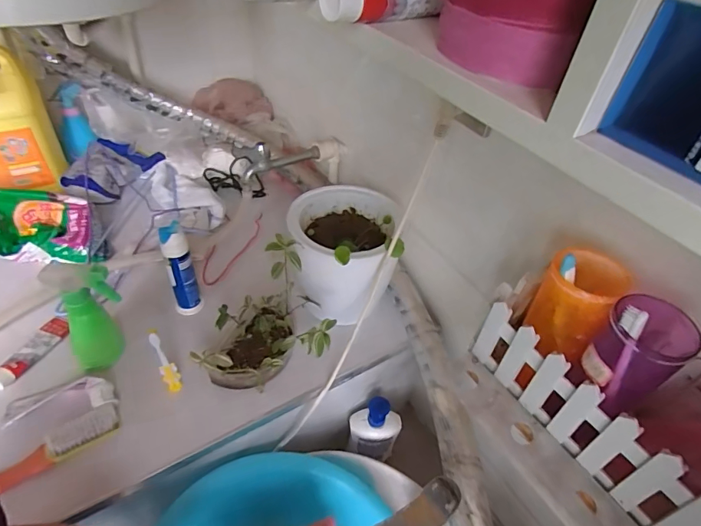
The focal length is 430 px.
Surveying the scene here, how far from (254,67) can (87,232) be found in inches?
21.16

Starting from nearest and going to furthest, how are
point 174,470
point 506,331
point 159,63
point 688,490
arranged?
point 688,490
point 506,331
point 174,470
point 159,63

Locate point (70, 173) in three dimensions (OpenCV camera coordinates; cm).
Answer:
(-58.0, -18.5, 89.0)

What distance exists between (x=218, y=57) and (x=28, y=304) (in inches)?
26.26

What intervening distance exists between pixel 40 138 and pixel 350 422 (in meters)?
0.795

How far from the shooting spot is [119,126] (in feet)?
3.292

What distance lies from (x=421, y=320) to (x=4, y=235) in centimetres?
75.6

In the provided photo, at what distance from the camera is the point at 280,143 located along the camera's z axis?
3.406 feet

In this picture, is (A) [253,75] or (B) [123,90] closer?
(B) [123,90]

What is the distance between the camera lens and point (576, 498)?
401mm

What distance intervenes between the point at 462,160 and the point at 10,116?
31.11 inches

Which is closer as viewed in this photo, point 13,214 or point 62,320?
point 62,320

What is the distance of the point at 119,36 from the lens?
89.5cm

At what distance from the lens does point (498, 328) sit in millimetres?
458

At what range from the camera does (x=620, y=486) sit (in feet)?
1.275

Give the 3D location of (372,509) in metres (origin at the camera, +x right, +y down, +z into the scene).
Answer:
(0.034, 0.382, 0.666)

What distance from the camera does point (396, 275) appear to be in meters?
0.741

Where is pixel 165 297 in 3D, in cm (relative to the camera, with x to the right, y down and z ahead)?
(-31.5, 5.8, 73.2)

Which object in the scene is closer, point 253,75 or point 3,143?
point 3,143

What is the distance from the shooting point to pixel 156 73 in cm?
105.8

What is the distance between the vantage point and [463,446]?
1.956 ft

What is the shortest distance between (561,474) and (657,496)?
0.077m

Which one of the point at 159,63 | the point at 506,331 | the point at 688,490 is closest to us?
the point at 688,490
